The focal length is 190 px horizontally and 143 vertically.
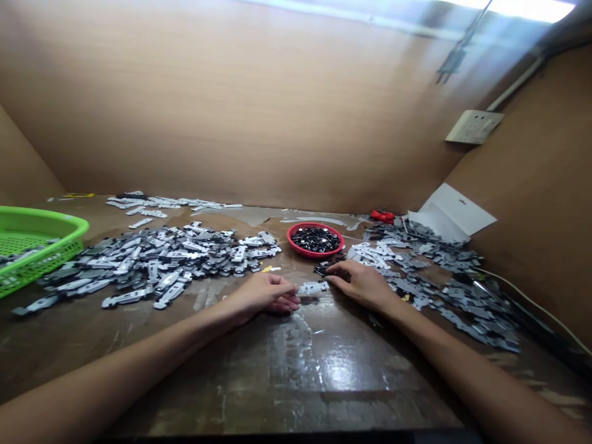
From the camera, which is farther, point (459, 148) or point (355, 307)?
point (459, 148)

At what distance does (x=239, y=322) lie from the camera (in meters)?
0.263

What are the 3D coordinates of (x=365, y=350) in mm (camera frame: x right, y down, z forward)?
(104, 255, 296)

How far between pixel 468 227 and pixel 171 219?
32.31 inches

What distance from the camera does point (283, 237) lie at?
529 mm

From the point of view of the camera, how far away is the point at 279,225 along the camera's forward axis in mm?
587

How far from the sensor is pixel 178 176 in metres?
0.603

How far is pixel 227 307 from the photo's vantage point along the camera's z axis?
0.250 m

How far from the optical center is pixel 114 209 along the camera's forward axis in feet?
1.778

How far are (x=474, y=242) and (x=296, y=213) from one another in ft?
1.654

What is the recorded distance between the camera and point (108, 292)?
0.328m

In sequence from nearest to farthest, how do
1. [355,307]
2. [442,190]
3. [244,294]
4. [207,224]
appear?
[244,294]
[355,307]
[207,224]
[442,190]

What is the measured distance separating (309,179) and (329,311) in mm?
445

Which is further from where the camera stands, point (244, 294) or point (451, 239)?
point (451, 239)

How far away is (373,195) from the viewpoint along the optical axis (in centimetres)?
65.4

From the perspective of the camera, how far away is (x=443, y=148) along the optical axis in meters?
0.554

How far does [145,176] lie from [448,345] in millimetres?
884

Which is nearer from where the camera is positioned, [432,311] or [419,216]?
[432,311]

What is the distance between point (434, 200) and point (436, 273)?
13.25 inches

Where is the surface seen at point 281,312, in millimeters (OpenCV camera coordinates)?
(-25, 202, 325)

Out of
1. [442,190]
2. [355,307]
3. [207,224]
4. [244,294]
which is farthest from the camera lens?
[442,190]

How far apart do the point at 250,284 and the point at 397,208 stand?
63.5 cm

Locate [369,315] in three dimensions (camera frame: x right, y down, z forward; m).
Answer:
(0.130, 0.219, 0.350)
